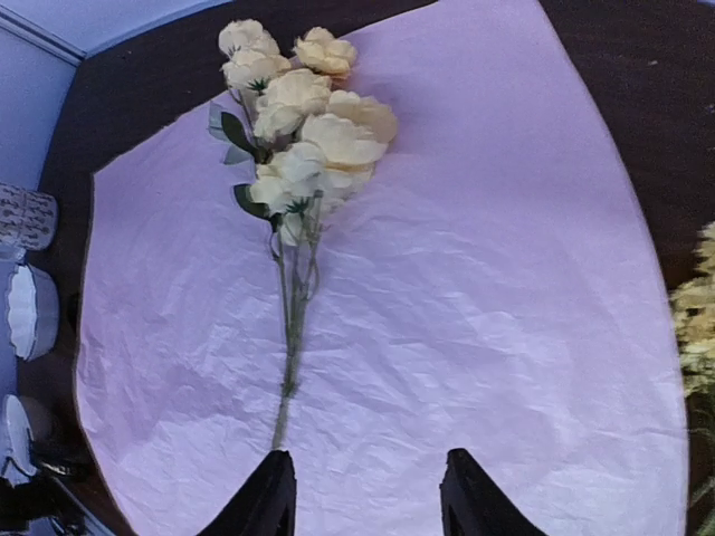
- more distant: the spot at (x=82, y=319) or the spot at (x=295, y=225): the spot at (x=82, y=319)
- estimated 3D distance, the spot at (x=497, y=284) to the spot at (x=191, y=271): 25.3 cm
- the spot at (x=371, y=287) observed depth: 26.1 cm
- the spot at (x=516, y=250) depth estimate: 23.2 cm
